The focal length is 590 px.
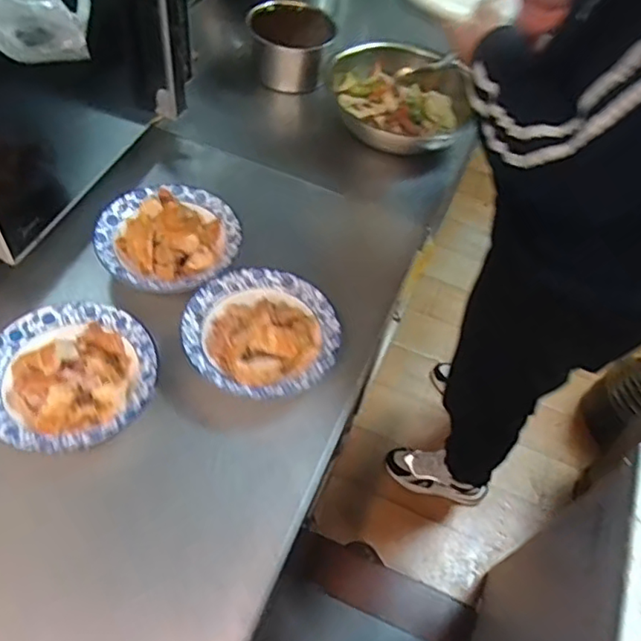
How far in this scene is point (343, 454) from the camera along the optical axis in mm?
1392

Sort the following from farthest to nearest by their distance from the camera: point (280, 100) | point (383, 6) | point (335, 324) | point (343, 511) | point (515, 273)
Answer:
1. point (343, 511)
2. point (383, 6)
3. point (280, 100)
4. point (515, 273)
5. point (335, 324)

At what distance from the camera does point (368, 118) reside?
0.91 m

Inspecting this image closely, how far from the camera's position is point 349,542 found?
1278 mm

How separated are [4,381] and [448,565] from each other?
1.01m

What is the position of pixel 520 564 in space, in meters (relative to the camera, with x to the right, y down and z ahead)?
(0.396, 0.481, 1.166)

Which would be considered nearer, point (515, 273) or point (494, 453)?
point (515, 273)

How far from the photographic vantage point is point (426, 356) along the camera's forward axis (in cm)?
154.6

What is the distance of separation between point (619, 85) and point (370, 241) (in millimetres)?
398

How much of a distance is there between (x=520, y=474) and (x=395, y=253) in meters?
0.81

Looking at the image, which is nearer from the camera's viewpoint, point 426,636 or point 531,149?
point 531,149

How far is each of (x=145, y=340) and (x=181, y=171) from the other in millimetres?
341

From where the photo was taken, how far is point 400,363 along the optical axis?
1518mm

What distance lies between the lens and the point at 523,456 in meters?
1.39

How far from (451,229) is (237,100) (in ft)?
3.06

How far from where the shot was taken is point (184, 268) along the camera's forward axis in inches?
27.64

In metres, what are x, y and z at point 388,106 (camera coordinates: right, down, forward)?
(0.105, -0.329, 0.917)

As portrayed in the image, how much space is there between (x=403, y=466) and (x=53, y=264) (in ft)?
2.94

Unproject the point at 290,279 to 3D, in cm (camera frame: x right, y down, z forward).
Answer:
(-3.6, -4.8, 70.3)

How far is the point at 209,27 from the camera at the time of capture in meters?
1.18

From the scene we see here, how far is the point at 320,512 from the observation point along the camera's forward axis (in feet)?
4.26

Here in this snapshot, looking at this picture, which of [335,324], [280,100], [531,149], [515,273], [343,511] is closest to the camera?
[531,149]

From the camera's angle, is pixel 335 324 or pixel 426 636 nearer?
pixel 335 324
